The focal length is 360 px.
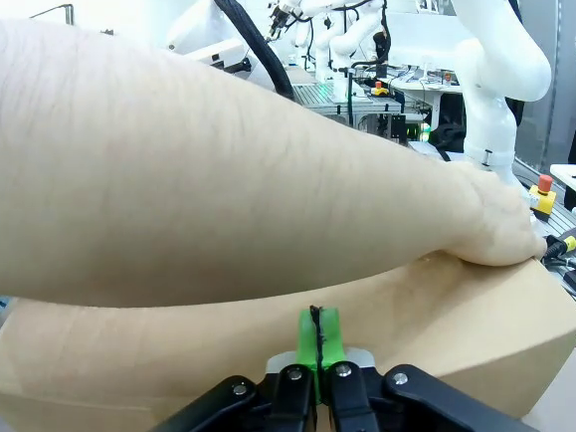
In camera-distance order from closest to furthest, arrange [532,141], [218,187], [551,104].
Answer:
1. [218,187]
2. [551,104]
3. [532,141]

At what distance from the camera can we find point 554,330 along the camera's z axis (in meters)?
0.15

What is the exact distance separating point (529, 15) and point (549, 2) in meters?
0.27

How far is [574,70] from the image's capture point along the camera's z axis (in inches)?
91.35

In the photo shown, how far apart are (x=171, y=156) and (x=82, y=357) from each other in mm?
128

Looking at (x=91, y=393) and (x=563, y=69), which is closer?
(x=91, y=393)

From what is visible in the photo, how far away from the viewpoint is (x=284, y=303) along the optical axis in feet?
0.61

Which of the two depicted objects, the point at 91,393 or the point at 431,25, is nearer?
the point at 91,393

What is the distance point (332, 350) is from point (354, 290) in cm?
7.7

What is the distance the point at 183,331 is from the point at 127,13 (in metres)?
3.97

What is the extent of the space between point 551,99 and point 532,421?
11.917 ft

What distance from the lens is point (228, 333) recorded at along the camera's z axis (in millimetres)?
161

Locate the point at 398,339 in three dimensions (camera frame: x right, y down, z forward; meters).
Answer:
(0.050, 0.056, 0.151)

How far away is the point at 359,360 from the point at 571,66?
144.37 inches

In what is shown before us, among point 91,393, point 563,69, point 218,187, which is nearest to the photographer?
point 218,187

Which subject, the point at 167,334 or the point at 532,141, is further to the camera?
the point at 532,141

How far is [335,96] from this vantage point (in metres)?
2.27

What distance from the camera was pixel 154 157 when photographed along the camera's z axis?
0.09 meters

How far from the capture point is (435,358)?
139mm

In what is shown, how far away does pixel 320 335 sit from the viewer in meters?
0.13

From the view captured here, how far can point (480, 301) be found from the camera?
17.5 cm

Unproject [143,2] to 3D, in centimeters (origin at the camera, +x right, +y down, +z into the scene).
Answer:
(-149.3, -221.6, 306.5)

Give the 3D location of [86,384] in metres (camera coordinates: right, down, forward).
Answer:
(-0.094, 0.077, 0.135)
